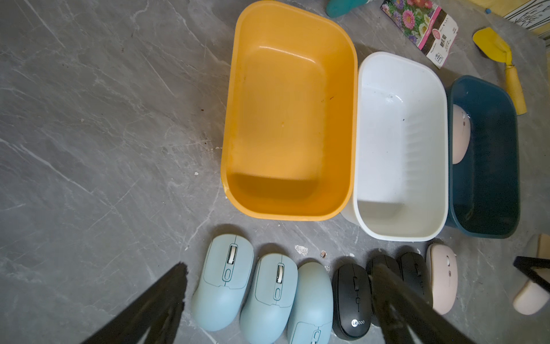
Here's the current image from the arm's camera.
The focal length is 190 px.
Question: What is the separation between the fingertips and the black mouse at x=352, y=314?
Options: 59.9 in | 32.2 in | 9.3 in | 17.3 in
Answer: 9.3 in

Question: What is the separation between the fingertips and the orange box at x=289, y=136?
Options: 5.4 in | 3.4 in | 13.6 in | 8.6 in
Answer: 8.6 in

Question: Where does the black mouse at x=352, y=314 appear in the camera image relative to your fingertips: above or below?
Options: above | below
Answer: below

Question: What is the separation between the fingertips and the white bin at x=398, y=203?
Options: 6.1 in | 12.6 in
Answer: 12.6 in

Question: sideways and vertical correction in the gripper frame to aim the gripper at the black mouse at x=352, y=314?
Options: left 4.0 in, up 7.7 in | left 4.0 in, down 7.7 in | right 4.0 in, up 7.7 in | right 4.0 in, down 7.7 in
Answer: right 4.0 in, down 7.7 in

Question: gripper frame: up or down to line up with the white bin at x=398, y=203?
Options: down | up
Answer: down

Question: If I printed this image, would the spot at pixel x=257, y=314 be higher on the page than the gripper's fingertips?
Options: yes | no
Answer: no

